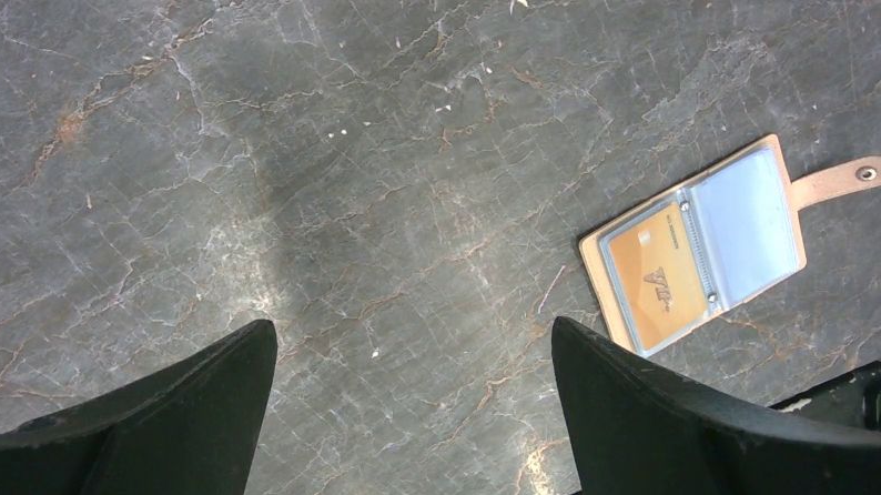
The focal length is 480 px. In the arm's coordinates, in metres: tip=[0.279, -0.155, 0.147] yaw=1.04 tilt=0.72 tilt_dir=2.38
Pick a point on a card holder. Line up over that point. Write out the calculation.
Card holder: at (695, 255)
Where the gripper would land: (368, 257)
Offset right in the picture ≈ 0.218 m
Offset up in the picture ≈ -0.006 m
Picture right, in the arm's axes = (cos(yaw), sin(yaw)) = (cos(1.04), sin(1.04)) = (0.506, 0.862)
Picture up, in the arm's axes = (-sin(yaw), cos(yaw)) = (-0.862, 0.506)
Move = offset right * picture right + offset up * picture up = 0.218 * (0.506, 0.862) + (-0.006) * (-0.862, 0.506) = (0.115, 0.185) m
New position = tip + move = (0.279, -0.155) + (0.115, 0.185) = (0.394, 0.030) m
Distance to move = sqrt(0.115^2 + 0.185^2) = 0.218 m
Lined up before moving (within 0.02 m)? 0.218 >= 0.02, so no
